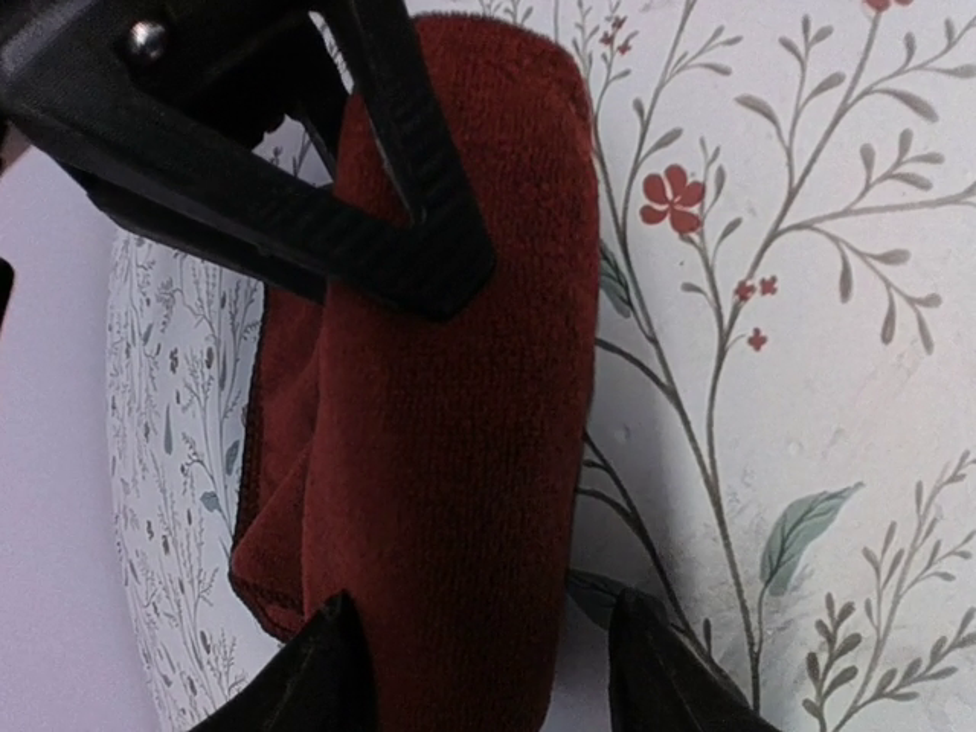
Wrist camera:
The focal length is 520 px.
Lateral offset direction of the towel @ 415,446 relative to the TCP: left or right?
Left
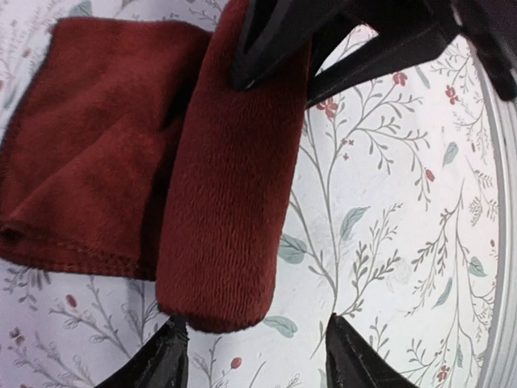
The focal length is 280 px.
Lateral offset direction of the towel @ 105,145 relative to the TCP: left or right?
Left
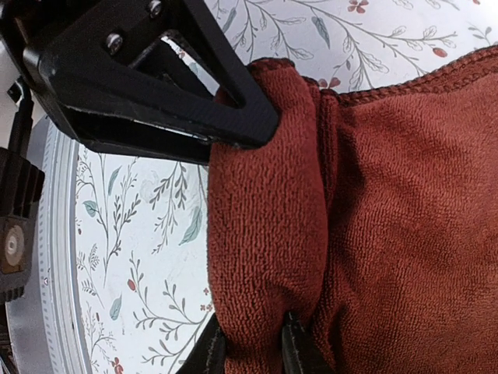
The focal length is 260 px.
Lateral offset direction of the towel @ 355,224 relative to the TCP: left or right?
Right
